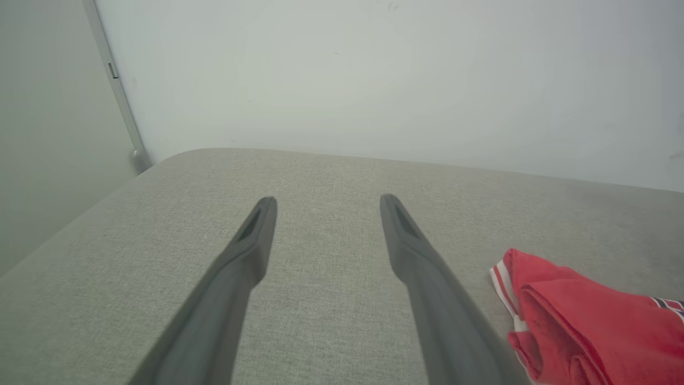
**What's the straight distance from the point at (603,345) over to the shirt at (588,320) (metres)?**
It's about 0.020 m.

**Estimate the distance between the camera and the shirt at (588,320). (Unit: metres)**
Looks like 0.178 m.

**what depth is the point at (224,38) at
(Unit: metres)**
0.597 m, roughly.

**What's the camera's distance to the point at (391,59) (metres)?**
0.579 m from the camera.

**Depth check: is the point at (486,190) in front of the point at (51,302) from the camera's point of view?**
No.

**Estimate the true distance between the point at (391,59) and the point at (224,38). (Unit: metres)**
approx 0.382 m

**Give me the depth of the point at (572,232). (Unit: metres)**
Somewhere near 0.319 m.

